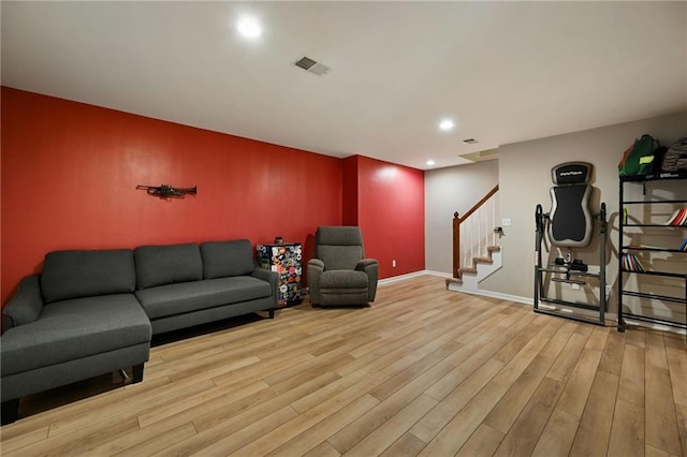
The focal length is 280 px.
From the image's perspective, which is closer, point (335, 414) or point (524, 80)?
point (335, 414)

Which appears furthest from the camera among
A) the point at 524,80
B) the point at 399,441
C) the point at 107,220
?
the point at 107,220

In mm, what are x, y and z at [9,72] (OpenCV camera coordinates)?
(-2866, -1339, 2408)

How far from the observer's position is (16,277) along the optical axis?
8.79 feet

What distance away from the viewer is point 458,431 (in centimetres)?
170

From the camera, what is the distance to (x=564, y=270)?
12.7ft

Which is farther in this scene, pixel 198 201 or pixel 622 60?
pixel 198 201

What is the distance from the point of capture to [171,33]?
1925 mm

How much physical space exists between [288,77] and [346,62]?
1.87 ft

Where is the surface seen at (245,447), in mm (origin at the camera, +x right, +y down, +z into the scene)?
(-549, 1226, 1569)

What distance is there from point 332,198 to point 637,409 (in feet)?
14.9

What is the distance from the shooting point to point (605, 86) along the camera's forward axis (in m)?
2.64

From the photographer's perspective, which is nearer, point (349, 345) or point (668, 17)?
point (668, 17)

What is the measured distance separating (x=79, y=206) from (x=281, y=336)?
2569 mm

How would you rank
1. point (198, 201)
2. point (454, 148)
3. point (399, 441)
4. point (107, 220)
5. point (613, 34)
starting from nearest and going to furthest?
point (399, 441)
point (613, 34)
point (107, 220)
point (198, 201)
point (454, 148)

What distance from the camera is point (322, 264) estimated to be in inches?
168

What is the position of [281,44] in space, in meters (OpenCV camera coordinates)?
(-0.45, -1.34, 2.04)

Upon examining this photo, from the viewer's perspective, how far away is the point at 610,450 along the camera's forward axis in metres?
1.57

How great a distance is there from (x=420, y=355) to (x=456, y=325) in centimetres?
101

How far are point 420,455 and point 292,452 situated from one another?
69 centimetres

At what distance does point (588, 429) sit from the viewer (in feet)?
5.64

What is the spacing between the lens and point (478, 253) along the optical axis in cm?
561

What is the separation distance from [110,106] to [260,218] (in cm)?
218
